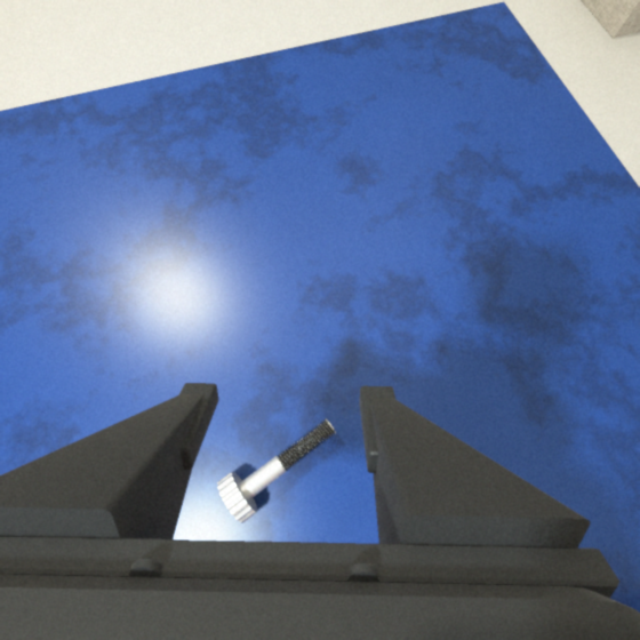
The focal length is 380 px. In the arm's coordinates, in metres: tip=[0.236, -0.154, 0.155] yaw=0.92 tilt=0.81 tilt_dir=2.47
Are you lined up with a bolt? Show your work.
Bolt: at (246, 489)
Going straight down, the gripper lands at: (301, 426)
Error right in the image ≈ -0.032 m
Error up in the image ≈ -0.038 m
Image right, in the arm's axes = (cos(yaw), sin(yaw)) = (cos(0.92), sin(0.92)) = (0.606, 0.796)
Image up, in the arm's axes = (-sin(yaw), cos(yaw)) = (-0.796, 0.606)
Move = error right · image right + error up · image up = -0.032 · (0.606, 0.796) + (-0.038) · (-0.796, 0.606) = (0.011, -0.049) m
Goal = tip + move = (0.236, -0.154) + (0.011, -0.049) = (0.247, -0.203) m
Distance to move = √(0.011² + (-0.049)²) = 0.050 m
Lined up (within 0.02 m)? 0.050 ≥ 0.02, so no
